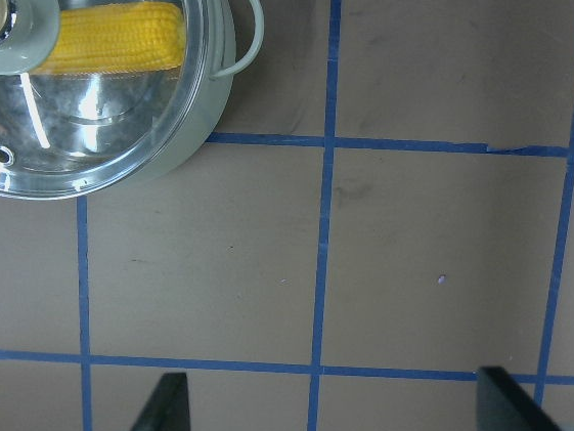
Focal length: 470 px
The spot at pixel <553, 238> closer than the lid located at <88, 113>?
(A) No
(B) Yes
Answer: A
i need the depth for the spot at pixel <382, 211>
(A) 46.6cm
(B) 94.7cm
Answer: A
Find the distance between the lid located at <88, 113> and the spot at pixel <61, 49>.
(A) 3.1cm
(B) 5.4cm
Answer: B
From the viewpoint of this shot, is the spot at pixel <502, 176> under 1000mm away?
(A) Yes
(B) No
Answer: A
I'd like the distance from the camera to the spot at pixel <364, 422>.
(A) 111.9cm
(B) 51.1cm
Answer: B
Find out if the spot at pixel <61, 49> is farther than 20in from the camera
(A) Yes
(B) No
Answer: B
